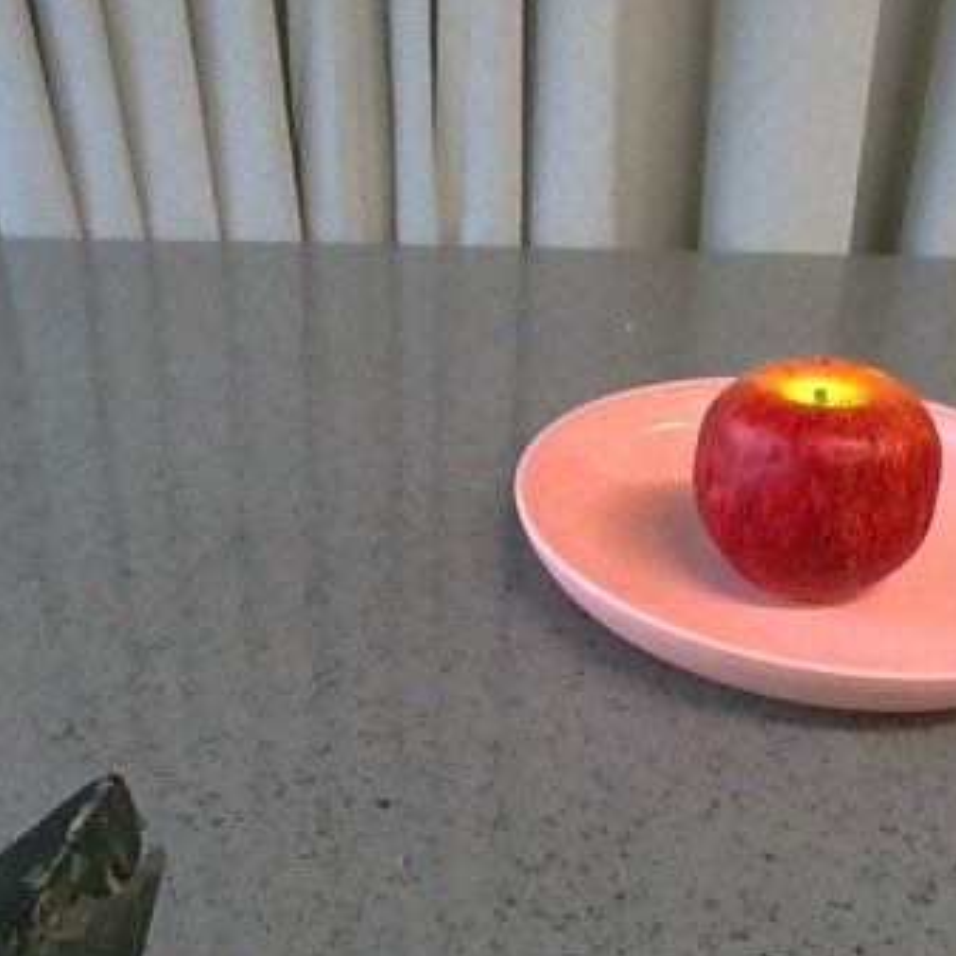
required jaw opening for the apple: 6.8 cm.
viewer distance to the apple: 30.8 cm.
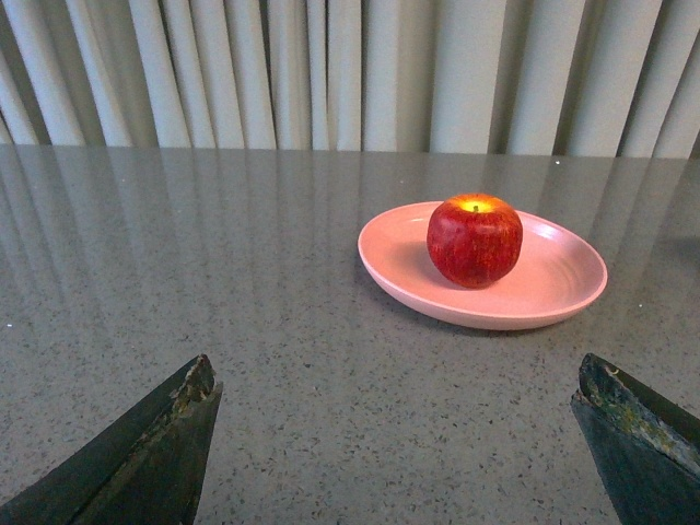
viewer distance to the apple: 30.8 cm.
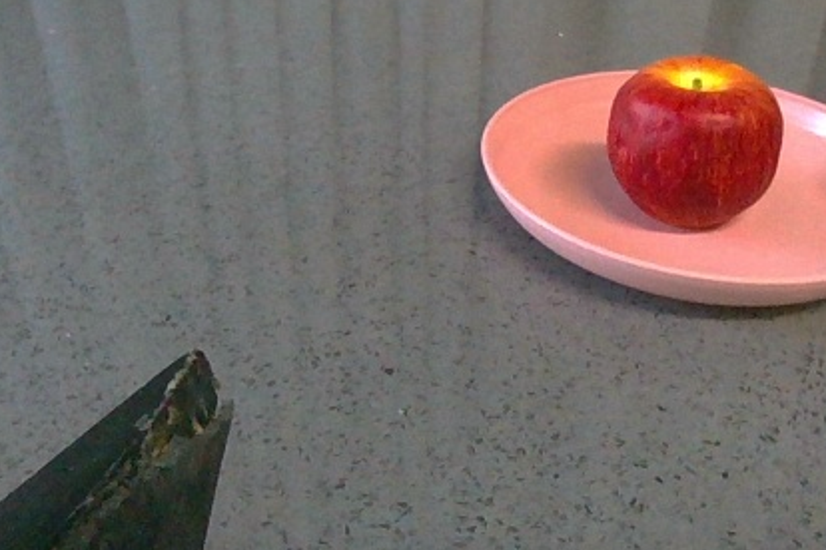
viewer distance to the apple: 30.7 cm.
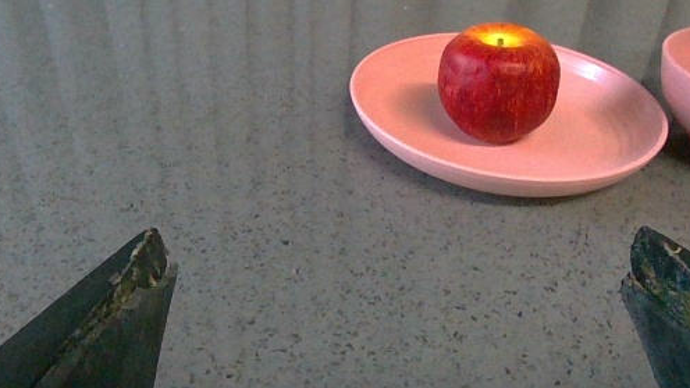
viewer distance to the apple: 30.7 cm.
